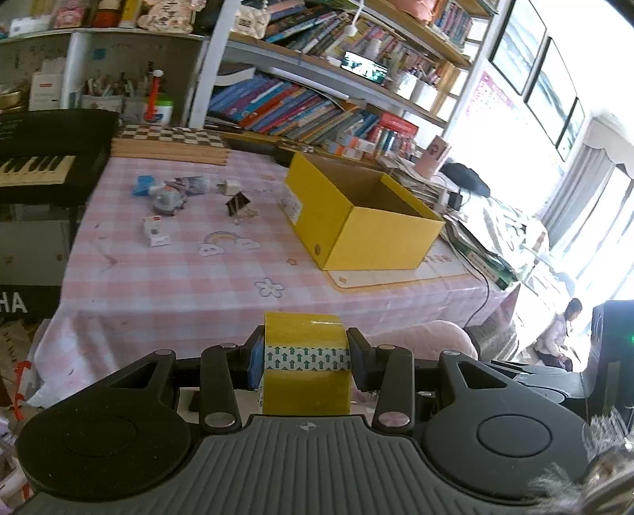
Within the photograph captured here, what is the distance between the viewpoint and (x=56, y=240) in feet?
2.43

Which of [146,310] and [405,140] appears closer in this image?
[146,310]

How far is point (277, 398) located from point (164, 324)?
0.24 meters

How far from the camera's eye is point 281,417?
62 mm

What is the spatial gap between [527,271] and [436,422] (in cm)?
265.0

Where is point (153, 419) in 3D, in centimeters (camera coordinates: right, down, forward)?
(-3.5, 3.6, 5.5)

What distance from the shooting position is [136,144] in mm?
536

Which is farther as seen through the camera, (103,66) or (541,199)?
(541,199)

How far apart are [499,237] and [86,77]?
92.31 inches

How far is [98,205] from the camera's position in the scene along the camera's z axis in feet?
1.26

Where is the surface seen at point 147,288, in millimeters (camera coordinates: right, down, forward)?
(-182, 28, 308)

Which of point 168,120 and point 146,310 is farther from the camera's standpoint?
point 168,120

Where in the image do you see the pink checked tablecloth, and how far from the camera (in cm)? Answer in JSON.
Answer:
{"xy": [178, 285], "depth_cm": 33.0}

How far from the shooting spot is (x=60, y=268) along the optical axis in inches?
31.69

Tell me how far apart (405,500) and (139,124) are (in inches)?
32.32

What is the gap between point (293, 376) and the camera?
11.7 cm

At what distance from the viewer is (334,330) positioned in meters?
0.13

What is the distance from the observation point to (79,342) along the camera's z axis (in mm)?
268
